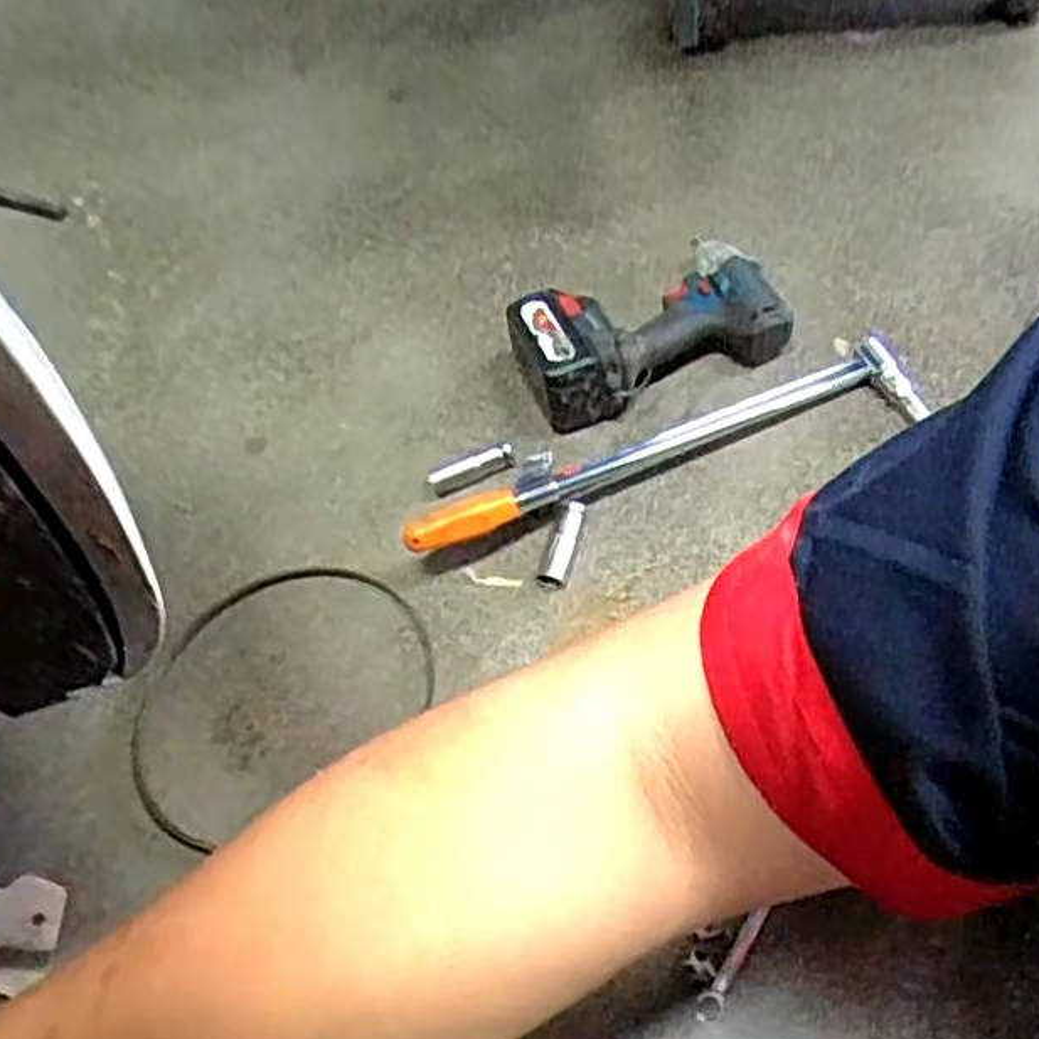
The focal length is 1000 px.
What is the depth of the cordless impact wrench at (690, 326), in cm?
95.1
